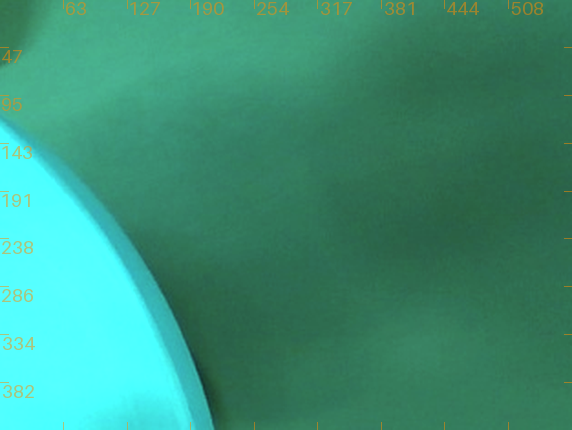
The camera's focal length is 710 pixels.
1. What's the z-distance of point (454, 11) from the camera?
31.7 cm
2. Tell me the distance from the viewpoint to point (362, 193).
36.0 cm
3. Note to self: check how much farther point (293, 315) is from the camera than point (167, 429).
22.7 cm
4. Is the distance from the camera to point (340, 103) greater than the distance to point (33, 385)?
yes
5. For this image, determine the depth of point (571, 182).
31.7 cm
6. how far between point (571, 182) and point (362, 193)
9.8 cm
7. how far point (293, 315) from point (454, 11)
18.0 cm
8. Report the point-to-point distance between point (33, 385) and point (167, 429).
4.4 cm
